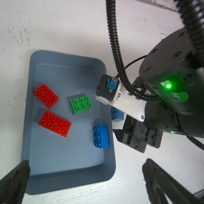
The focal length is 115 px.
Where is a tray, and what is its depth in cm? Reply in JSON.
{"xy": [67, 56], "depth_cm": 29.3}
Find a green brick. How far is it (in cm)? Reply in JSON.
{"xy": [81, 104], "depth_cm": 27.7}
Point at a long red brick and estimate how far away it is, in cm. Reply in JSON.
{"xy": [55, 123], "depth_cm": 24.9}
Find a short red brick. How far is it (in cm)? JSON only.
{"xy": [46, 96], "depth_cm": 26.1}
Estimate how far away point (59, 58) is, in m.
0.295
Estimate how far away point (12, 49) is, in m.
0.287
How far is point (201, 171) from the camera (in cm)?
36.9
